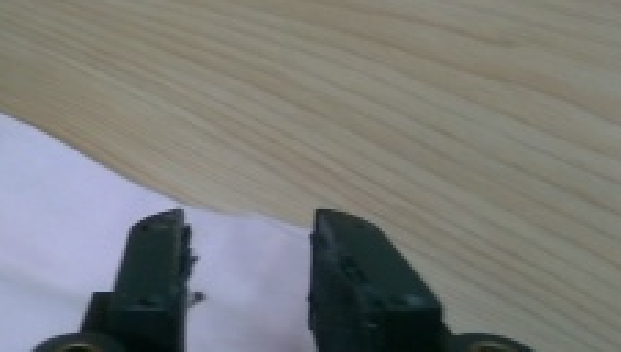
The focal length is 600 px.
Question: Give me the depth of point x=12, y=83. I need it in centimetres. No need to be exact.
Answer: 23 centimetres

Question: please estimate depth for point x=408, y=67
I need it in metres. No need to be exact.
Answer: 0.21 metres

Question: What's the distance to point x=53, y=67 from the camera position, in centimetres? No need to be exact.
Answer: 23 centimetres

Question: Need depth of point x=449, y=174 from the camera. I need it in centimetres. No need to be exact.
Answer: 18 centimetres

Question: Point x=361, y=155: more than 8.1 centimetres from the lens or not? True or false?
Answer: true

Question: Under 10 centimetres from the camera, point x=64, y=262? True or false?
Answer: false

